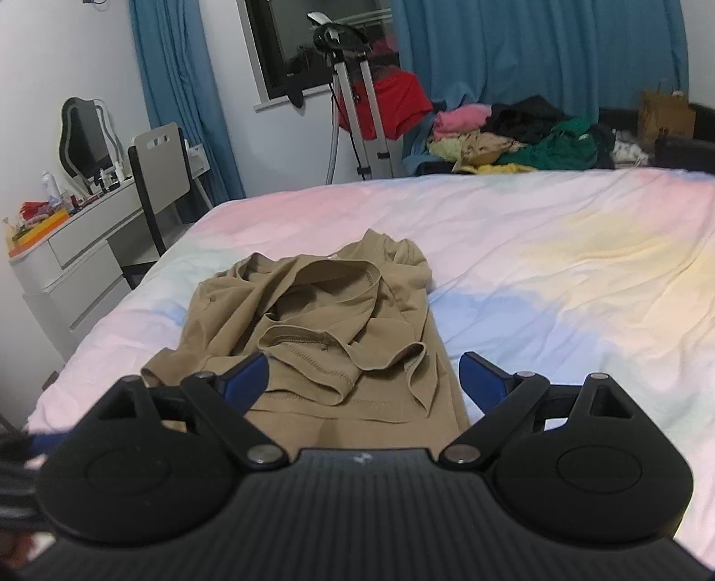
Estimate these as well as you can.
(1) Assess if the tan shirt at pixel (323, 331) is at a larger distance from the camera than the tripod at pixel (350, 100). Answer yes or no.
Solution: No.
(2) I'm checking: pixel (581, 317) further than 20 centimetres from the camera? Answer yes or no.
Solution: Yes.
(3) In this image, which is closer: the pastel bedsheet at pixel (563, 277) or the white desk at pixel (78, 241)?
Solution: The pastel bedsheet.
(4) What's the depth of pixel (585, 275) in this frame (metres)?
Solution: About 0.309 metres.
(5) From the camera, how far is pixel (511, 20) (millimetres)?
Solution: About 1020 millimetres.
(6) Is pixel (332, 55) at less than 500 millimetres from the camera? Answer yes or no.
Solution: No.
